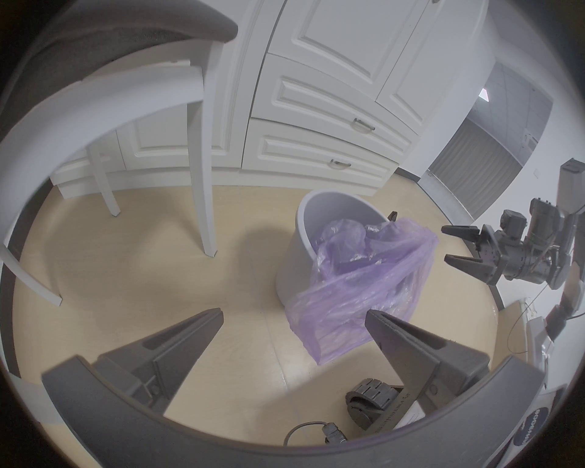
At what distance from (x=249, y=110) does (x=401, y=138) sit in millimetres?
659

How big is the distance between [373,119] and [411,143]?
1.048 ft

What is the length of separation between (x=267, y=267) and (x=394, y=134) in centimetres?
74.9

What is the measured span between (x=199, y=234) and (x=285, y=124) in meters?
0.419

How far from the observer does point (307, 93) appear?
36.1cm

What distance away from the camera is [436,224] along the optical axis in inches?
46.29

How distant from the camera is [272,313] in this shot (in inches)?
13.74

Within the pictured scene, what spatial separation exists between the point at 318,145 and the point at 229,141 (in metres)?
0.308

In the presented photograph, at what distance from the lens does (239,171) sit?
52.9cm

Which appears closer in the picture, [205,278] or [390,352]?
[390,352]

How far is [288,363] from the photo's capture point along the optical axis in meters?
0.285

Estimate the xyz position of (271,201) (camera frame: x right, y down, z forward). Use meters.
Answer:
(-0.075, -0.127, 0.589)

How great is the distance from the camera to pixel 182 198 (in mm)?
460

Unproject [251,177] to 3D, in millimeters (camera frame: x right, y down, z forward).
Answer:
(-153, -217, 569)

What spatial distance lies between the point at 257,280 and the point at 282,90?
0.518 metres

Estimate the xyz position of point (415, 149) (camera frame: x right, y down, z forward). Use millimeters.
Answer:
(1421, -977, 1384)

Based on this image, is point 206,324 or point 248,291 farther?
point 248,291

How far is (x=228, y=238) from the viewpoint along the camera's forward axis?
0.436 m

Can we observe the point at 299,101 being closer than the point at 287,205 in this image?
Yes

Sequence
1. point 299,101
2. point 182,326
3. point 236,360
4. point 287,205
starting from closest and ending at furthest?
point 182,326, point 236,360, point 299,101, point 287,205

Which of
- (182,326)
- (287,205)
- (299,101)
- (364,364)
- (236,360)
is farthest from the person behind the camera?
(287,205)

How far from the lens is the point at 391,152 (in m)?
0.625

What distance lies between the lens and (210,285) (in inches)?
13.40
